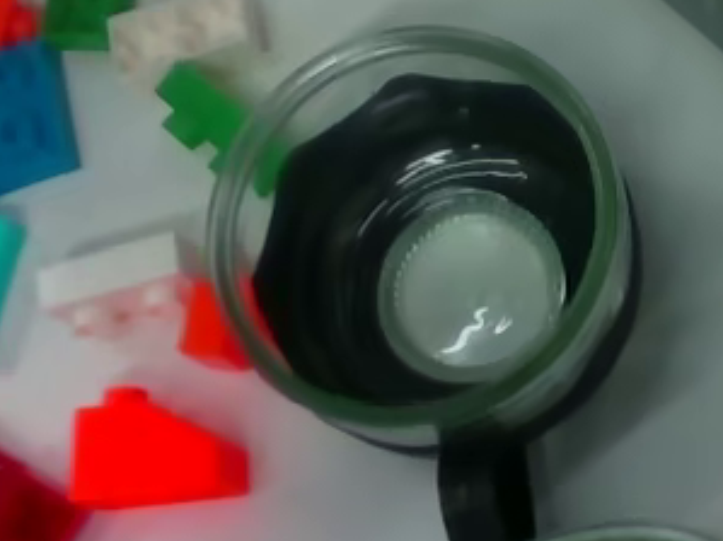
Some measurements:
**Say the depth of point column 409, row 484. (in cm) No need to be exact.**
It's roughly 29 centimeters from the lens.

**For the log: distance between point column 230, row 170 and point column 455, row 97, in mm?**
roughly 46 millimeters

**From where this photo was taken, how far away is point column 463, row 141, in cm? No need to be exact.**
Maybe 29 centimeters.

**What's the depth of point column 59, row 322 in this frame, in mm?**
Close to 331 millimeters.

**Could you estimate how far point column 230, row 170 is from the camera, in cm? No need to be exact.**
That's 29 centimeters.

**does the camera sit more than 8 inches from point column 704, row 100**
yes

